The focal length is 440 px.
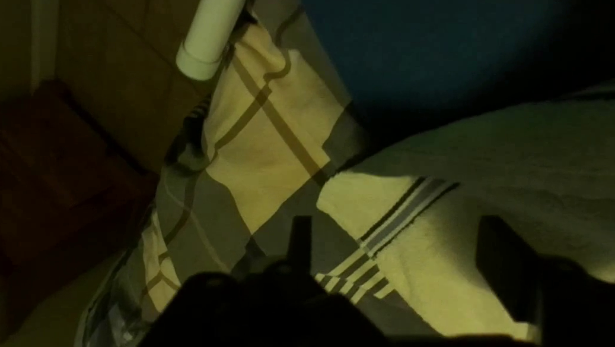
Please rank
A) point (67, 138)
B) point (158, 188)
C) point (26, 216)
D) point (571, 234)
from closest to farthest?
point (571, 234) → point (158, 188) → point (26, 216) → point (67, 138)

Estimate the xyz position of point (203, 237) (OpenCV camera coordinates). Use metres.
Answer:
(-0.099, 0.060, 0.413)

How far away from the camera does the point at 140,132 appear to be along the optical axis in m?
1.613

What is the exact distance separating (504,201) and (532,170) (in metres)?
0.015

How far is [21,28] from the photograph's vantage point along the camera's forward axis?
151.4 centimetres

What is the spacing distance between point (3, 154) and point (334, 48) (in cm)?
168.2

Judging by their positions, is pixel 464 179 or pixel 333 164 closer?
pixel 464 179

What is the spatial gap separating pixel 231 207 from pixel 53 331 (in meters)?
1.562

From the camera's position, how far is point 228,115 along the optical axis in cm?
35.8

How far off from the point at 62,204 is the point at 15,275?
0.267 metres

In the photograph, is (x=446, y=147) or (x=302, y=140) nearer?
(x=446, y=147)

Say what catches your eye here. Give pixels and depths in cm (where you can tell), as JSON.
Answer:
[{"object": "white tube", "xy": [214, 25], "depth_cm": 33.0}, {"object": "towel", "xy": [440, 269]}]

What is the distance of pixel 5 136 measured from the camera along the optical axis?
1574 mm

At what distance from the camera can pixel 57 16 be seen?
1561mm

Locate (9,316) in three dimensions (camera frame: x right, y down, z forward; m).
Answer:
(-0.990, 0.476, 1.464)

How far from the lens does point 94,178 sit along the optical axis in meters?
1.595

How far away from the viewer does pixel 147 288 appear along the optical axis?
1.864 ft

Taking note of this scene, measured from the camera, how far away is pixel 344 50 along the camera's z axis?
0.227m
